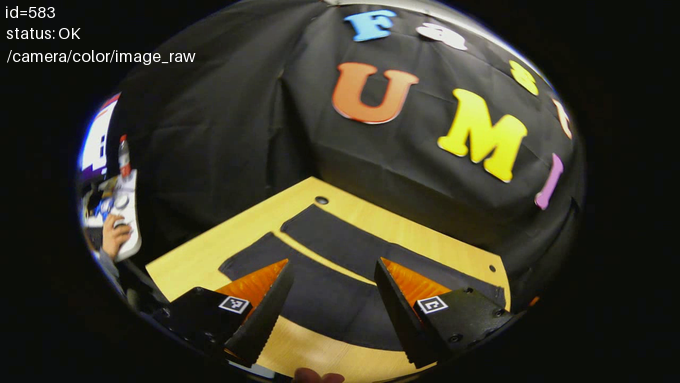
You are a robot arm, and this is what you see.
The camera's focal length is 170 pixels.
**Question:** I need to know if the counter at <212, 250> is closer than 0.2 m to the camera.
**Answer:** No

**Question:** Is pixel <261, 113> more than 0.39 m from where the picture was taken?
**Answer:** Yes

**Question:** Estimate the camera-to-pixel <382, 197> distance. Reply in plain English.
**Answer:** That's 0.727 m.

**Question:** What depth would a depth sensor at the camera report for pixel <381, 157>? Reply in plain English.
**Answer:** I'd estimate 0.657 m.

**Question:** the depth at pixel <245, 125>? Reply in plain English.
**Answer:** Approximately 0.618 m.

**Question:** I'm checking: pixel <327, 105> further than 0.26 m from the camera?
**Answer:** Yes

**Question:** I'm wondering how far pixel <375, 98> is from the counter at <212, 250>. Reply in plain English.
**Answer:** approx 0.776 m

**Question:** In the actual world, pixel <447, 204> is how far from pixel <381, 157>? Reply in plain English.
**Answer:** The distance is about 0.365 m.

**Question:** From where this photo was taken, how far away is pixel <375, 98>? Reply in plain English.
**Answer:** 0.571 m, roughly.

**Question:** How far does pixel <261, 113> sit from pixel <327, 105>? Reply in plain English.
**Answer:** The distance is about 0.305 m.

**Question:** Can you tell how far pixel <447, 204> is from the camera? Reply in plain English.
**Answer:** The depth is 0.624 m.

